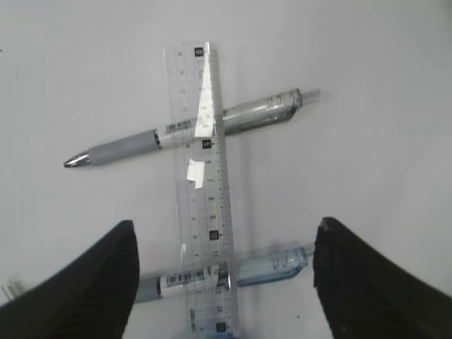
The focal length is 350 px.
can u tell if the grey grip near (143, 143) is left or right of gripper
left

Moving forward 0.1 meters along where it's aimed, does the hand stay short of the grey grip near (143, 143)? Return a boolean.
false

